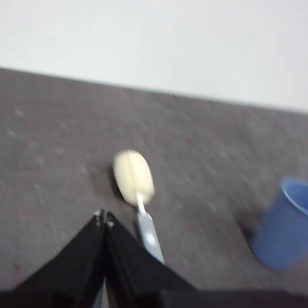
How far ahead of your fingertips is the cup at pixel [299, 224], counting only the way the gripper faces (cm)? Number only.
25.1
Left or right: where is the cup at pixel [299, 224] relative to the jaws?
right
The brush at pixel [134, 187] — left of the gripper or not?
no
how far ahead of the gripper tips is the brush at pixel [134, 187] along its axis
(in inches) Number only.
12.6
